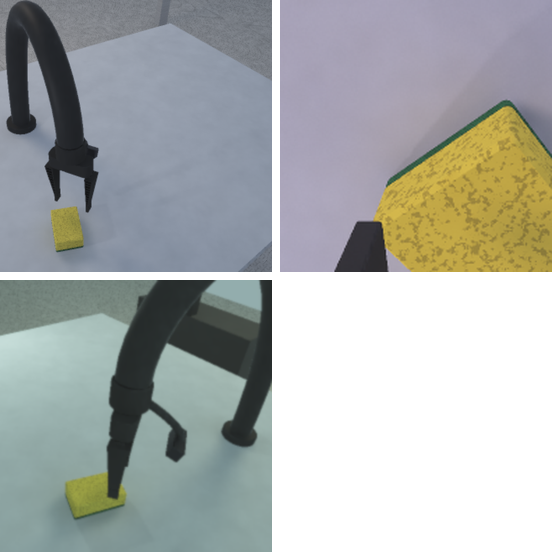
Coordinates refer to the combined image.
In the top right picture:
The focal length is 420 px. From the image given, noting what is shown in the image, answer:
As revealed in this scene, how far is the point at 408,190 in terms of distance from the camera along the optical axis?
0.16 metres

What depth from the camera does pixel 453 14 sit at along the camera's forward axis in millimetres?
151

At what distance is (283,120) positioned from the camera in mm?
179

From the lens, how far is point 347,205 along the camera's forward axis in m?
0.19

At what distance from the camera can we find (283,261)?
21.1 centimetres

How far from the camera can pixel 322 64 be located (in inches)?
6.55

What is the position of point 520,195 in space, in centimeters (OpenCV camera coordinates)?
(3.5, 2.0, 13.9)

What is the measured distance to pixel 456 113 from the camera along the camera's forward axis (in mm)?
167

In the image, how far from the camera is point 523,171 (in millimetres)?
135

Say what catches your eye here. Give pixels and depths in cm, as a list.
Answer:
- sponge (510, 243): 14.8 cm
